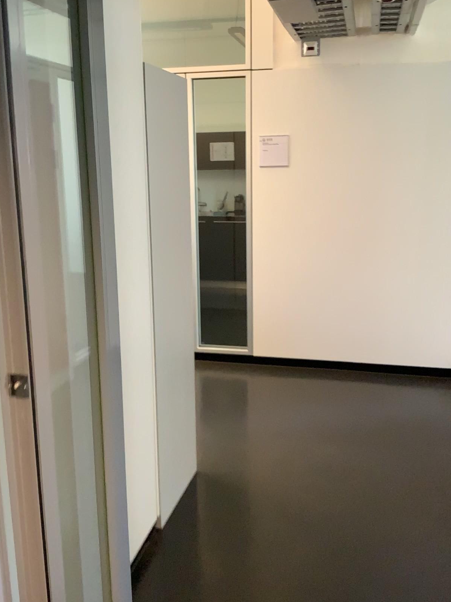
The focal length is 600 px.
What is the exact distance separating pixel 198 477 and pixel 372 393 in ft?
5.16

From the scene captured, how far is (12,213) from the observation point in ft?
4.07

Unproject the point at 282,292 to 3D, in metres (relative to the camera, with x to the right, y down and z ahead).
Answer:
(0.42, -0.07, 4.45)

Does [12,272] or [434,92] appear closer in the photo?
[12,272]

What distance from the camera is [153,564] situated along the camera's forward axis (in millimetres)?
2350

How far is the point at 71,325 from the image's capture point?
69.5 inches

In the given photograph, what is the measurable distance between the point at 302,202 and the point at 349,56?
3.40 ft

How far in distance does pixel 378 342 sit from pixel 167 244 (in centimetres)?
234

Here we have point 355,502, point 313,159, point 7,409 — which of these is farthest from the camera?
point 313,159

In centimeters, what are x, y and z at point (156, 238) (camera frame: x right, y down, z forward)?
(-29, -26, 249)

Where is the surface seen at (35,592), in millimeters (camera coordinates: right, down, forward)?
(-452, 691, 1458)

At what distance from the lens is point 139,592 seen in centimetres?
219

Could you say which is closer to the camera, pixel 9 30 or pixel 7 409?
pixel 9 30

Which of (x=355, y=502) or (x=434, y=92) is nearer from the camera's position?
(x=355, y=502)

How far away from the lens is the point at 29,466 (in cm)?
141

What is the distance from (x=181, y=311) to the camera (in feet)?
8.72

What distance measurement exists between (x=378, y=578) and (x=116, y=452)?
1.16 m

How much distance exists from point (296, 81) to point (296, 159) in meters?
0.54

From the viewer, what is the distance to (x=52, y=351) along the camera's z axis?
5.47 ft

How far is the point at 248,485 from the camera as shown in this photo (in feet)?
9.49

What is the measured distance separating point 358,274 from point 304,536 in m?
2.21

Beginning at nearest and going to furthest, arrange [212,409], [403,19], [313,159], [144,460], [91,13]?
[91,13], [144,460], [403,19], [212,409], [313,159]

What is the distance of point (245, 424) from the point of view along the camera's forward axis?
356 cm
